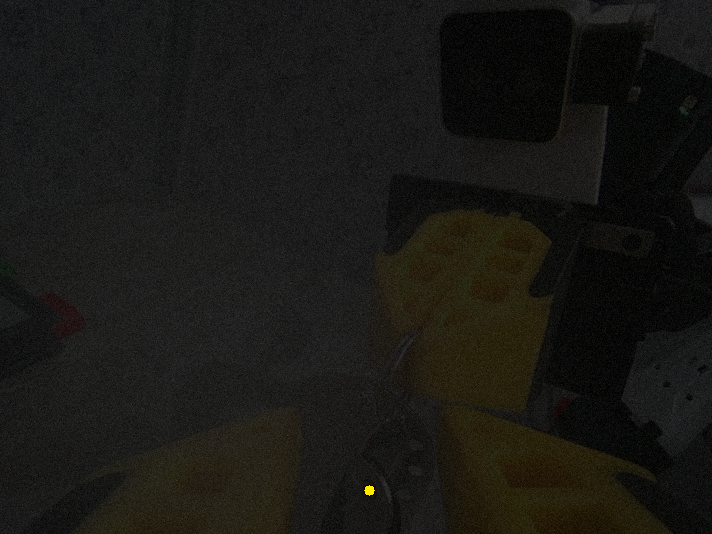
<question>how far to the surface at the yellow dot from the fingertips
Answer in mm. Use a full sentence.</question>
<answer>The distance separating the surface at the yellow dot from the fingertips is 23 millimeters.</answer>
